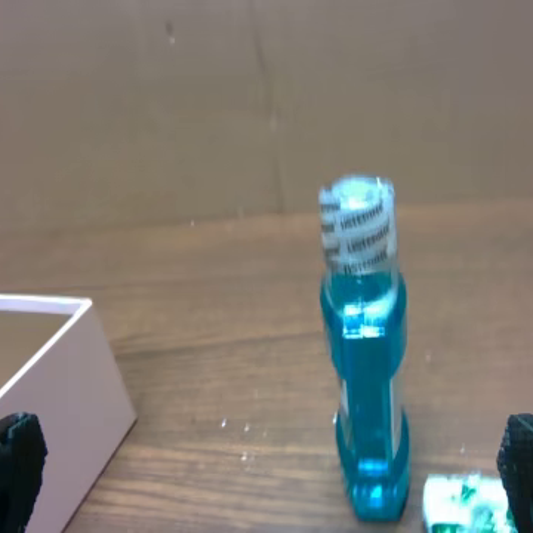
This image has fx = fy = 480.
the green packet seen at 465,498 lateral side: Right
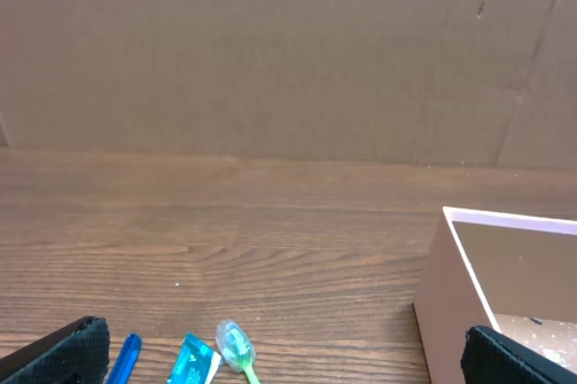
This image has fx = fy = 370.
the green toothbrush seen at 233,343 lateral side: Left
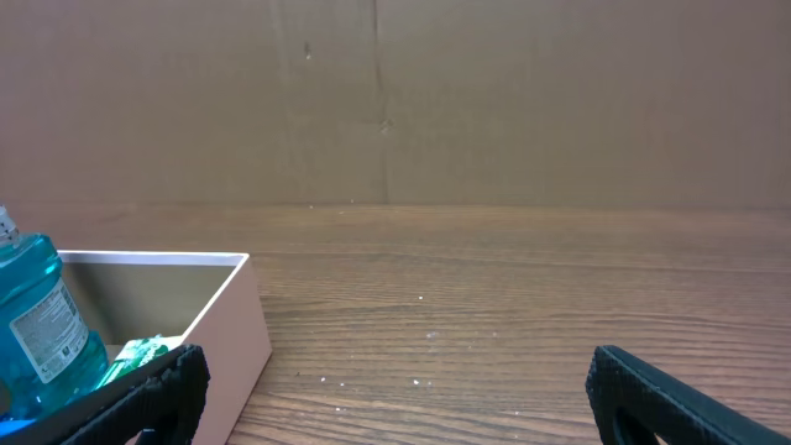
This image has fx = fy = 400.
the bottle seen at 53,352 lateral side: Left
